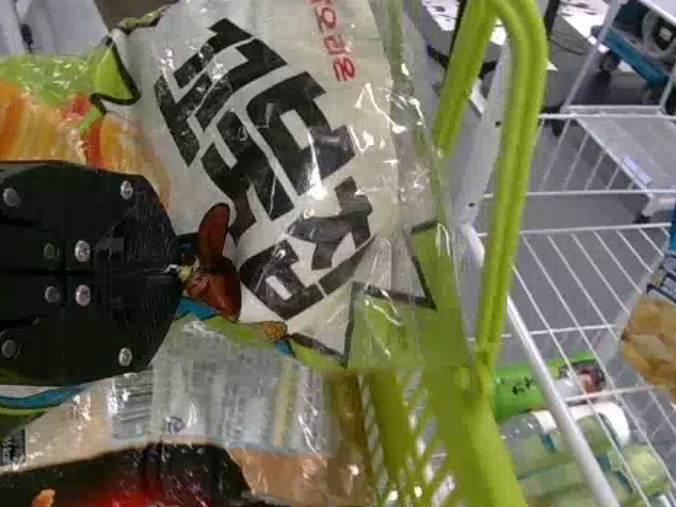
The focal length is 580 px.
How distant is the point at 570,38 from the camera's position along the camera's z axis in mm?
2710

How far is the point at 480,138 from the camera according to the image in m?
0.433

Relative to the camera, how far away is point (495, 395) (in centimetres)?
62.9

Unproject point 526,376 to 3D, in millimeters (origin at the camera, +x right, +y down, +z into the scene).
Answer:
(215, 141, 634)

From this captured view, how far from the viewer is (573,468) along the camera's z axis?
54.2 cm

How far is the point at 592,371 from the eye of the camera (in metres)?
0.646

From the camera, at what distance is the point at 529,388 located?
626mm

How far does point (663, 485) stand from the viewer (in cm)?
55.9

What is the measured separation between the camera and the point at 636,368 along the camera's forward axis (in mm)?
386

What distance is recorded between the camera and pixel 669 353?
0.356 meters

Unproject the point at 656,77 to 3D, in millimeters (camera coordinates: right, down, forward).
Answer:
(1224, -680, 2136)
